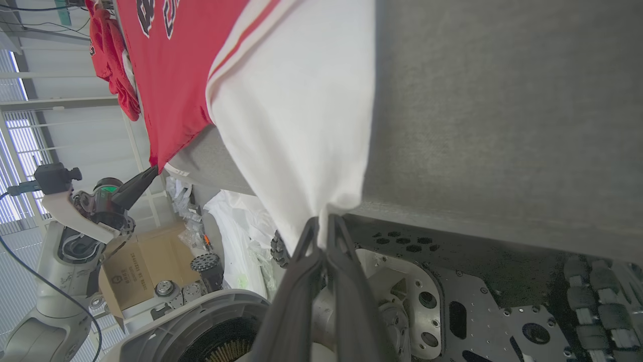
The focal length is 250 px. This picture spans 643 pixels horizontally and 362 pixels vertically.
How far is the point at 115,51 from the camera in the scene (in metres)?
0.405

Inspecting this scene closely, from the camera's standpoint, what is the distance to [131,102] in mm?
499

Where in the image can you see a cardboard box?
(141, 267)

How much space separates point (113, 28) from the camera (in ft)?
1.320
